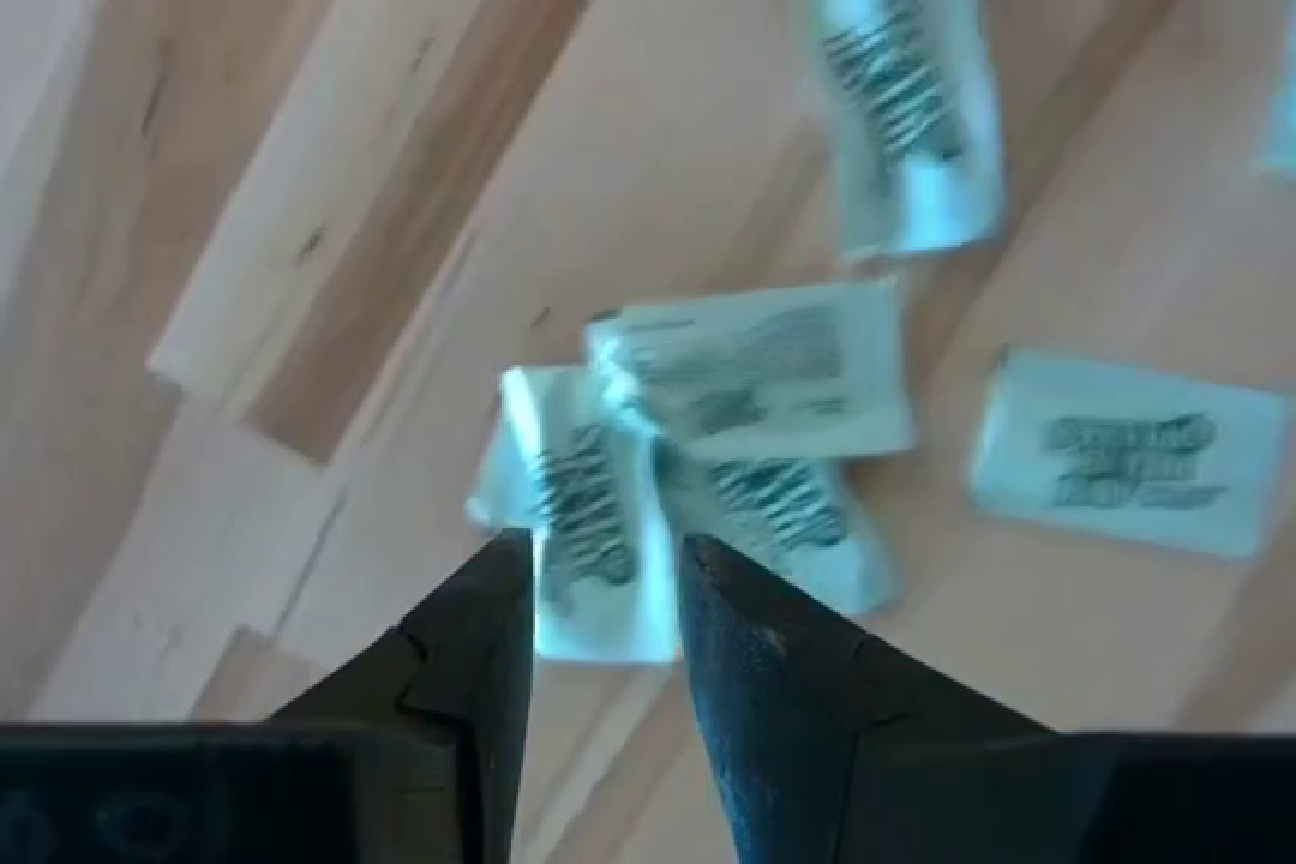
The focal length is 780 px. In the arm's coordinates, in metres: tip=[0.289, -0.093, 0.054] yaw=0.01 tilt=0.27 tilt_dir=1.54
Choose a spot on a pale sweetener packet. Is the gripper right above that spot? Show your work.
Pale sweetener packet: pixel (1134, 454)
Where the gripper would land: (592, 514)
Gap right in the picture ≈ 0.114 m
Gap up in the picture ≈ 0.012 m
Picture right, in the arm's axes = (cos(yaw), sin(yaw)) = (cos(0.01), sin(0.01)) = (1.000, 0.010)
Picture up, in the arm's axes = (-sin(yaw), cos(yaw)) = (-0.010, 1.000)
Move = gap right · picture right + gap up · picture up = 0.114 · (1.000, 0.010) + 0.012 · (-0.010, 1.000) = (0.114, 0.013) m
New position = tip + move = (0.289, -0.093) + (0.114, 0.013) = (0.403, -0.080) m
Length of the move = √(0.114² + 0.013²) = 0.115 m
Lined up (within 0.02 m)? 0.115 ≥ 0.02, so no
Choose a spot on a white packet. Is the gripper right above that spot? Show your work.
White packet: pixel (901, 49)
Where the gripper would land: (592, 514)
Gap right in the picture ≈ 0.060 m
Gap up in the picture ≈ 0.092 m
Picture right, in the arm's axes = (cos(yaw), sin(yaw)) = (cos(0.01), sin(0.01)) = (1.000, 0.010)
Picture up, in the arm's axes = (-sin(yaw), cos(yaw)) = (-0.010, 1.000)
Move = gap right · picture right + gap up · picture up = 0.060 · (1.000, 0.010) + 0.092 · (-0.010, 1.000) = (0.059, 0.093) m
New position = tip + move = (0.289, -0.093) + (0.059, 0.093) = (0.348, 0.000) m
Length of the move = √(0.059² + 0.093²) = 0.110 m
Lined up (within 0.02 m)? 0.110 ≥ 0.02, so no
